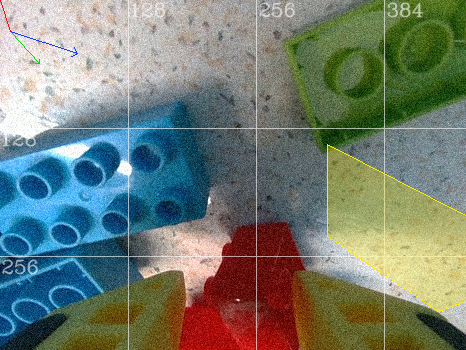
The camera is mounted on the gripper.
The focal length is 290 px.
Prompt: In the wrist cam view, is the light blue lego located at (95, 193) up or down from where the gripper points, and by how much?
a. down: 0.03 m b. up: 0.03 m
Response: b

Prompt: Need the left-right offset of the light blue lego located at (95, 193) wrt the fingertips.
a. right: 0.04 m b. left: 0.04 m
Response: b

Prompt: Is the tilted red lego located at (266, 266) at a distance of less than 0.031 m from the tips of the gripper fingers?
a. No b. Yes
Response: b

